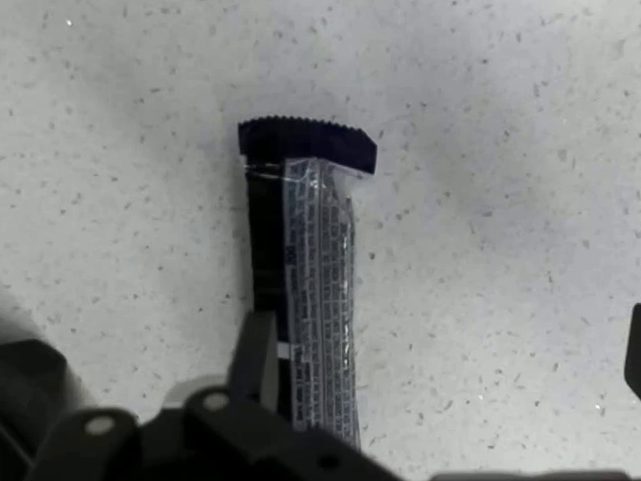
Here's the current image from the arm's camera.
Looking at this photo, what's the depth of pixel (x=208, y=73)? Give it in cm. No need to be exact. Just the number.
23
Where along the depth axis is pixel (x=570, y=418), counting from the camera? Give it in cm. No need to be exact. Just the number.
24
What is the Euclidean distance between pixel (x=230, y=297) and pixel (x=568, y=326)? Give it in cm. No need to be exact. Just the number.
12
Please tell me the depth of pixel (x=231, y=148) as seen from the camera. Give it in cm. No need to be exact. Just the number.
23
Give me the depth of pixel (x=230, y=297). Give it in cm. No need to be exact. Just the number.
25
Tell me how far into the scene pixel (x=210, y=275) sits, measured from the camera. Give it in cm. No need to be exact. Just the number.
25
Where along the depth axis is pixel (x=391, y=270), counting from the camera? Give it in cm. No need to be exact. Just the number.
24
